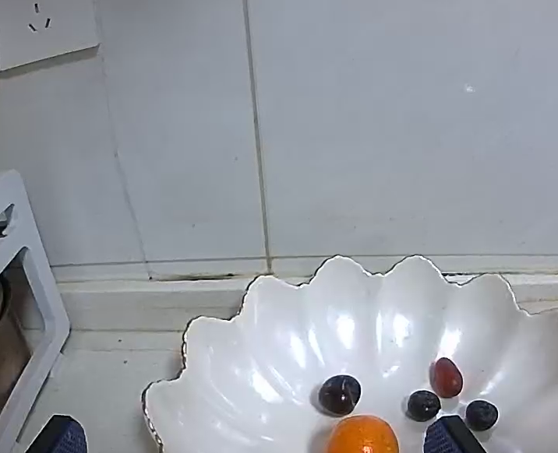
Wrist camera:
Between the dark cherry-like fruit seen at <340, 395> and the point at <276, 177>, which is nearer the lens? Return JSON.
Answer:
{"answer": "dark cherry-like fruit seen at <340, 395>"}
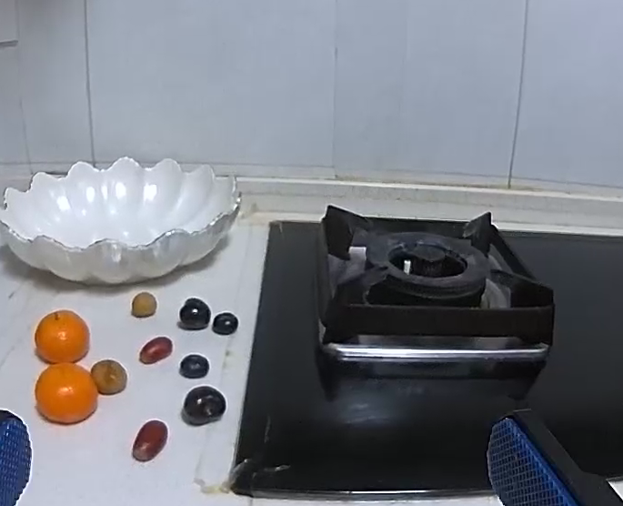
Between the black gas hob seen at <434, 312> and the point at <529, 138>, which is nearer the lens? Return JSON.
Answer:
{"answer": "black gas hob seen at <434, 312>"}
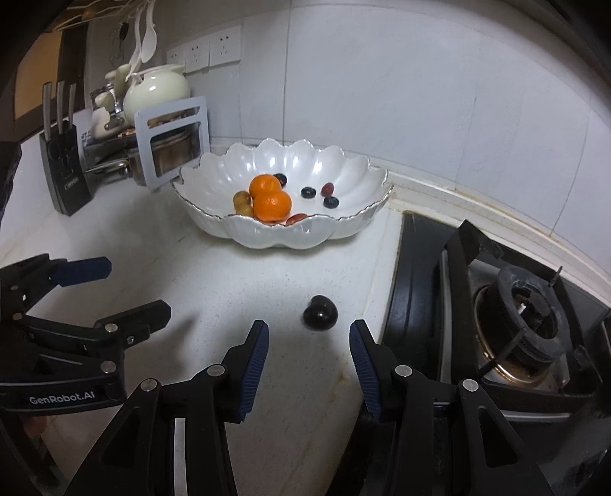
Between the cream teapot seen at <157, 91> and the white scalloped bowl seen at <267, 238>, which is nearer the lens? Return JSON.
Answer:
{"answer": "white scalloped bowl"}
